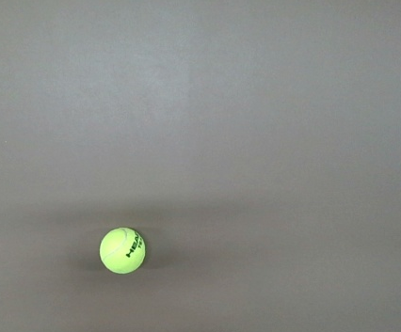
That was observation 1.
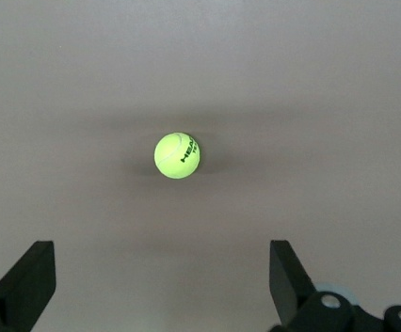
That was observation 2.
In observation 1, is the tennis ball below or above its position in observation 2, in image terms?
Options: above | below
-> below
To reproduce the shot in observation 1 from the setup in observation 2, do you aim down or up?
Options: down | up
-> up
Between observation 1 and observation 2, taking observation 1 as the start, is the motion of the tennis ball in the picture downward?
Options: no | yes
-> no
